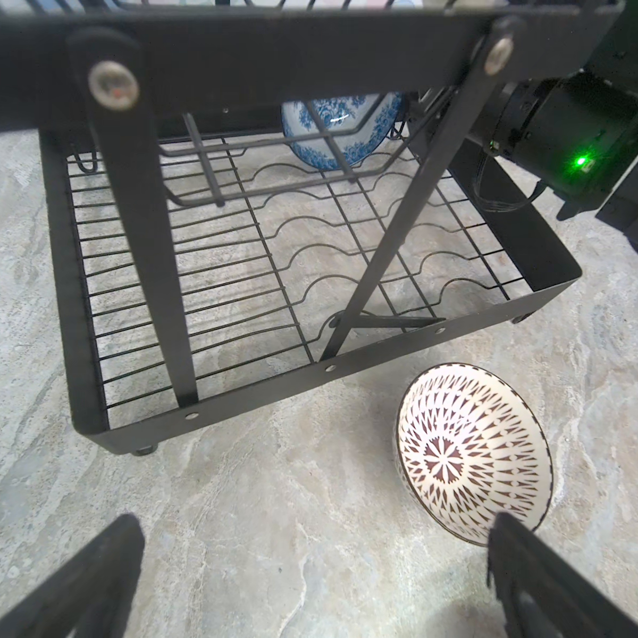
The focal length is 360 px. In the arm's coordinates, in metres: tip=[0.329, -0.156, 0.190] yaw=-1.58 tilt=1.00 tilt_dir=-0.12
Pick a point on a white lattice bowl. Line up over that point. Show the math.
White lattice bowl: at (471, 446)
Spot straight below the gripper: (269, 544)
Offset right in the picture ≈ 0.158 m
Offset up in the picture ≈ 0.063 m
Picture right, in the arm's axes = (cos(yaw), sin(yaw)) = (cos(-1.58), sin(-1.58)) = (-0.009, -1.000)
Picture up, in the arm's axes = (-sin(yaw), cos(yaw)) = (1.000, -0.009)
Move = offset right × picture right + offset up × picture up = 0.158 × (-0.009, -1.000) + 0.063 × (1.000, -0.009) = (0.062, -0.159) m
Goal = tip + move = (0.329, -0.156) + (0.062, -0.159) = (0.391, -0.315) m
Length of the move = √(0.062² + (-0.159)²) = 0.171 m
Already lined up (within 0.02 m)? 0.171 ≥ 0.02, so no
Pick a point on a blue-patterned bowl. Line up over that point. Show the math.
Blue-patterned bowl: at (354, 144)
Spot straight below the gripper: (269, 544)
Offset right in the picture ≈ 0.061 m
Offset up in the picture ≈ 0.321 m
Picture right, in the arm's axes = (cos(yaw), sin(yaw)) = (cos(-1.58), sin(-1.58)) = (-0.009, -1.000)
Picture up, in the arm's axes = (-sin(yaw), cos(yaw)) = (1.000, -0.009)
Move = offset right × picture right + offset up × picture up = 0.061 × (-0.009, -1.000) + 0.321 × (1.000, -0.009) = (0.320, -0.064) m
Goal = tip + move = (0.329, -0.156) + (0.320, -0.064) = (0.649, -0.220) m
Length of the move = √(0.320² + (-0.064)²) = 0.326 m
Already lined up (within 0.02 m)? 0.326 ≥ 0.02, so no
